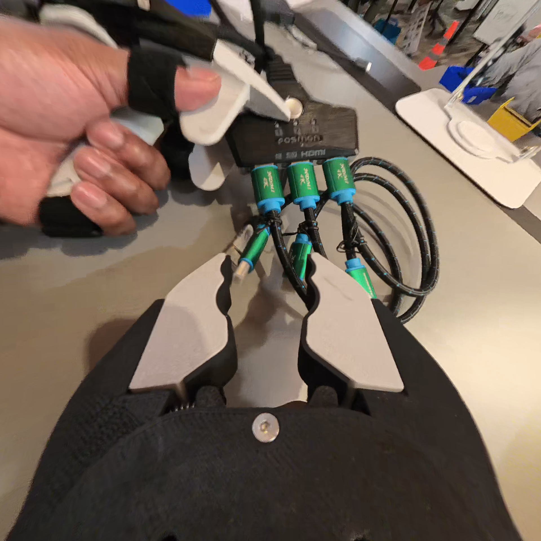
So how far away from us is the spot at (531,523) in this picture?
15.2 centimeters

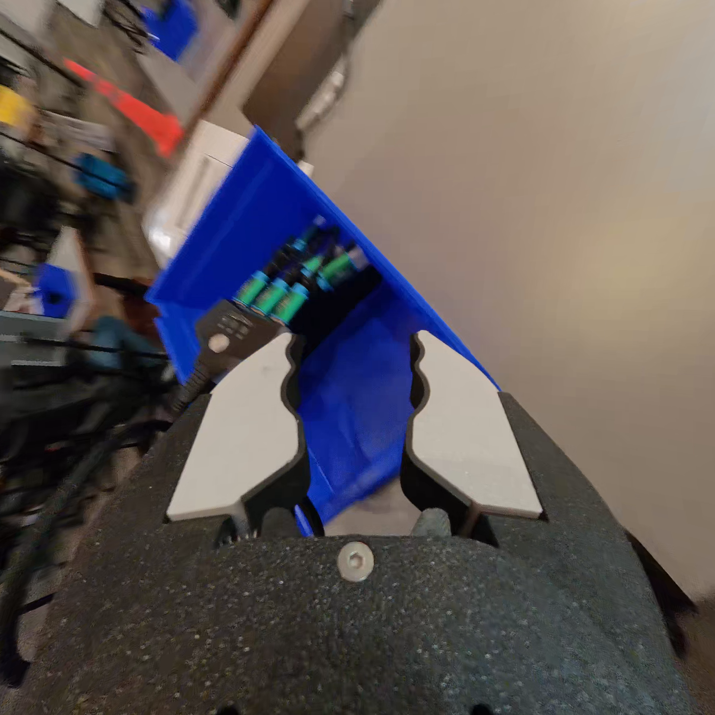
So how far away from us is the spot at (134,297) in this picture?
230.2 centimeters

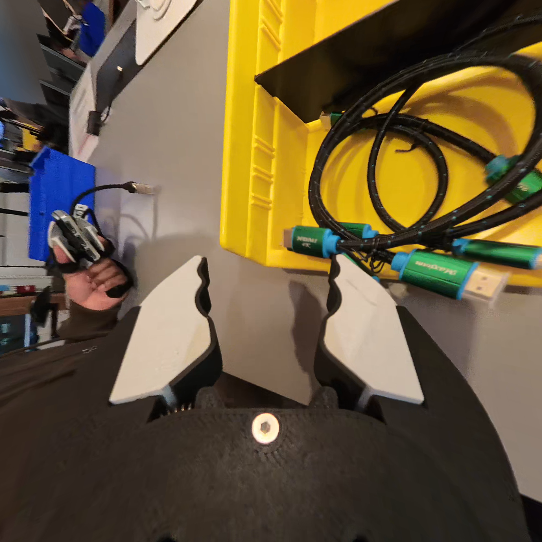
So how far away from us is the spot at (268,6) in this picture?
18.6 centimeters

